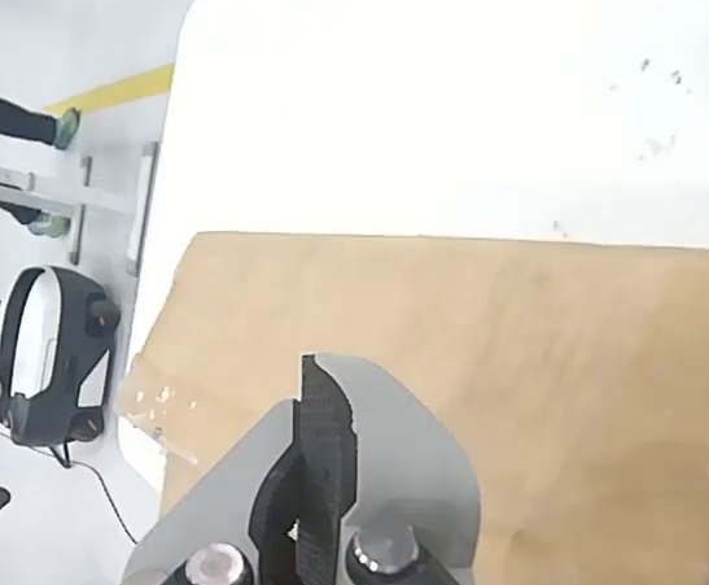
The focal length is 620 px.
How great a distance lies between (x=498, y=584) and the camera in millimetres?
178

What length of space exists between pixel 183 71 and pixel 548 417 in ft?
2.43

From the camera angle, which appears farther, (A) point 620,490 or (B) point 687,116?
(B) point 687,116

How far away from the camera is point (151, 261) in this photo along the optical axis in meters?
0.81

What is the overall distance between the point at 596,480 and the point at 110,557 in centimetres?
238.9

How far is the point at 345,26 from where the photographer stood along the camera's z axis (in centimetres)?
56.1

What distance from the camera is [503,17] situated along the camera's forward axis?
432mm

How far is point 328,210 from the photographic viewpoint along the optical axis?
1.790 ft

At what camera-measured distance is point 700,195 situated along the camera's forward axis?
12.58 inches

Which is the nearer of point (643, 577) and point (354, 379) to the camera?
point (354, 379)

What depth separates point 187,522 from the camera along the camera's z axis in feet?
0.29

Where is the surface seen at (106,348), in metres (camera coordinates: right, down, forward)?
(-0.932, 0.211, 2.261)

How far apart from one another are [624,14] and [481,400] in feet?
0.88

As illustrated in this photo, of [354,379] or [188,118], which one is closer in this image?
[354,379]

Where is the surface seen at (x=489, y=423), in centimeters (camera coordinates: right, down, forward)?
(4.1, 4.2, 19.5)

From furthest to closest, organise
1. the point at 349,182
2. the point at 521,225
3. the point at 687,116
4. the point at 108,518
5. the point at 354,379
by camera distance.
the point at 108,518 → the point at 349,182 → the point at 521,225 → the point at 687,116 → the point at 354,379

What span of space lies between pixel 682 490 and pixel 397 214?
353mm

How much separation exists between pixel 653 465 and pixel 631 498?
0.01m

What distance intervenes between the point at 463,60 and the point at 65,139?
9.915ft

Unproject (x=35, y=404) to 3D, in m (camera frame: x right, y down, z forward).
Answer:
(-1.112, 0.383, 2.051)

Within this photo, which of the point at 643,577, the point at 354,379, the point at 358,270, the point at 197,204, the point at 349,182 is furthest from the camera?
the point at 197,204

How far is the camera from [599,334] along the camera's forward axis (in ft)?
0.57

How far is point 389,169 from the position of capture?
49.6 centimetres
